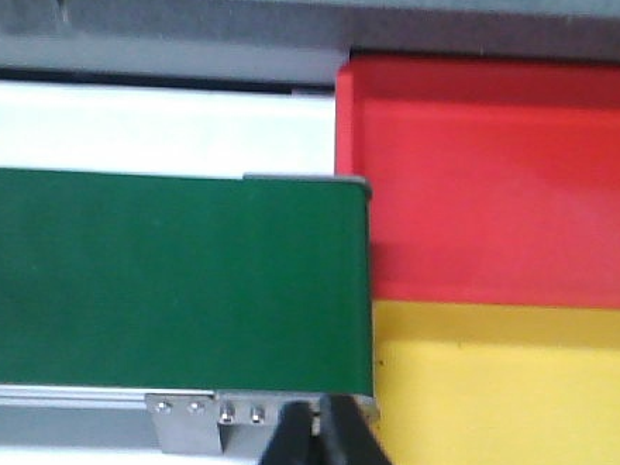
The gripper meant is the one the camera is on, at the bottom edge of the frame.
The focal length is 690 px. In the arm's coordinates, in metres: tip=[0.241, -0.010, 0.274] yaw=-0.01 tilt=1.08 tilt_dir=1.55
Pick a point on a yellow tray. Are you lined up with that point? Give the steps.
Yellow tray: at (574, 451)
Going straight down, the gripper lands: below the image
Gap right in the image: about 0.144 m
Gap up in the image: about 0.127 m
Image right, in the arm's axes = (cos(yaw), sin(yaw)) = (cos(-0.01), sin(-0.01)) = (1.000, -0.010)
Image up, in the arm's axes = (-sin(yaw), cos(yaw)) = (0.010, 1.000)
Move = gap right * image right + gap up * image up = 0.144 * (1.000, -0.010) + 0.127 * (0.010, 1.000) = (0.145, 0.126) m
Goal = tip + move = (0.241, -0.010) + (0.145, 0.126) = (0.386, 0.116) m
Length of the move = sqrt(0.145^2 + 0.126^2) = 0.192 m
Lined up (within 0.02 m)? 0.192 >= 0.02, so no
